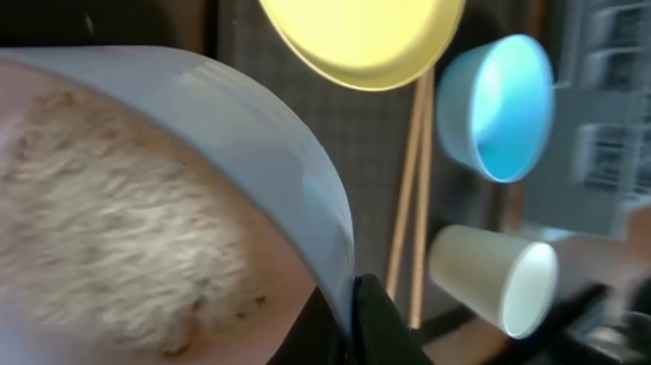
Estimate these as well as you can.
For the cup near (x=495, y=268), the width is 67 mm.
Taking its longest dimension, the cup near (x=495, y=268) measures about 104 mm.
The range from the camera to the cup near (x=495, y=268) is 305 mm.
